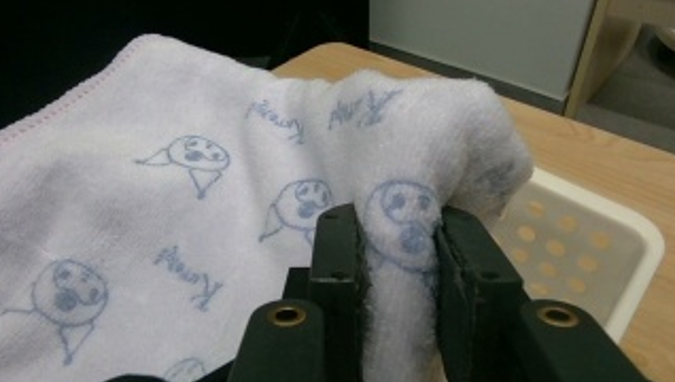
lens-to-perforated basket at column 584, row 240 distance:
19.9cm
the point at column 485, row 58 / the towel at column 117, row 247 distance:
141.3cm
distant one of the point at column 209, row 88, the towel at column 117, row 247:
the point at column 209, row 88
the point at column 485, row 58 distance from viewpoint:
138.2cm
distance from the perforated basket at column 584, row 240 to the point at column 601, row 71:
143.1cm
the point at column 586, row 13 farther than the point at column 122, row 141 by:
100.0cm
